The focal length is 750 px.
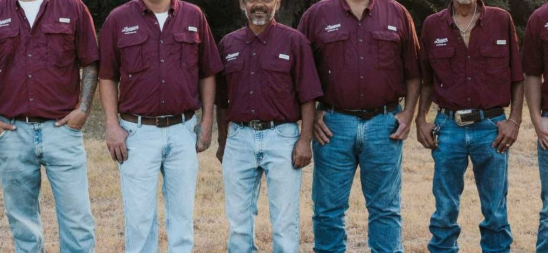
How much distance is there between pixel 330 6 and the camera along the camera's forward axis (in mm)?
4869

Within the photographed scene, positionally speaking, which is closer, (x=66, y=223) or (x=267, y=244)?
(x=66, y=223)

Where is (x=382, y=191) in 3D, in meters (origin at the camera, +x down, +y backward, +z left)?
(0.42, -4.82, -0.69)

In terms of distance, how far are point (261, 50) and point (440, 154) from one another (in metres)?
1.29

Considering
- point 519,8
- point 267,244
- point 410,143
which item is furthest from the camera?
point 519,8

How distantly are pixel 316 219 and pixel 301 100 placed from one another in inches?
32.8

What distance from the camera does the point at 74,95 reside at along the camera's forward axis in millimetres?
4632

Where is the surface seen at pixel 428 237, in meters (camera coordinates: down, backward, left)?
(0.97, -6.57, -1.34)

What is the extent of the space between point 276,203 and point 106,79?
1324 millimetres

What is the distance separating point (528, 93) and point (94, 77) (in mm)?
2748

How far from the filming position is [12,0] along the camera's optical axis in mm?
4575

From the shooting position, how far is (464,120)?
4.60 m

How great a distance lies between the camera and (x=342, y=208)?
4.93 metres

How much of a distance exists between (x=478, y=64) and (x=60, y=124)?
2.57 meters

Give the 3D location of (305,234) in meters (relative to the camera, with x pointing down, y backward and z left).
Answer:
(0.95, -6.61, -0.27)

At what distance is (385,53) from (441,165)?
783 mm

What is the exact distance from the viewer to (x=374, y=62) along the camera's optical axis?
15.5ft

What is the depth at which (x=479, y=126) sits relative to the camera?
15.1ft

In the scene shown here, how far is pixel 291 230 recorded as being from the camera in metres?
4.81

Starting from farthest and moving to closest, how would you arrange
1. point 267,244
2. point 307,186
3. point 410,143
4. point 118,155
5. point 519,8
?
1. point 519,8
2. point 410,143
3. point 307,186
4. point 267,244
5. point 118,155

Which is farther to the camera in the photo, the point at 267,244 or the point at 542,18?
the point at 267,244

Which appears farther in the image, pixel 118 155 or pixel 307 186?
pixel 307 186

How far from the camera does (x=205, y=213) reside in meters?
7.38
